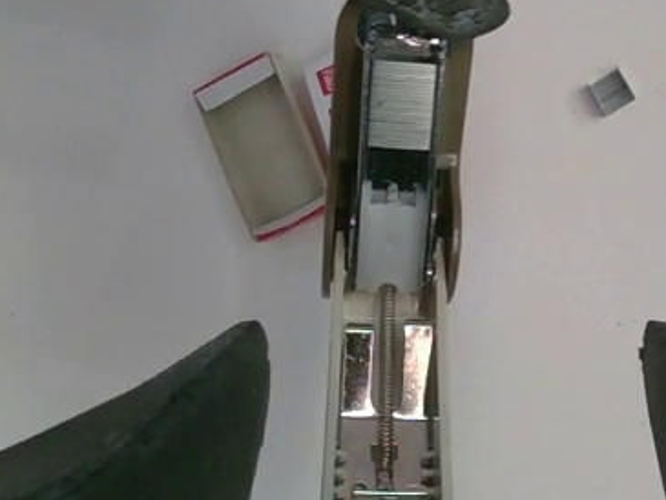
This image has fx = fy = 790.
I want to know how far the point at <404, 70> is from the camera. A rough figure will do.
6 in
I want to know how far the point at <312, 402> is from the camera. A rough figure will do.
13 in
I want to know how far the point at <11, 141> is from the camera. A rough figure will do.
15 in
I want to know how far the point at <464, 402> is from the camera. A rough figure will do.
12 in
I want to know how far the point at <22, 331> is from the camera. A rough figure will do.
15 in
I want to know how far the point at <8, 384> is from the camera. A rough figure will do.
16 in
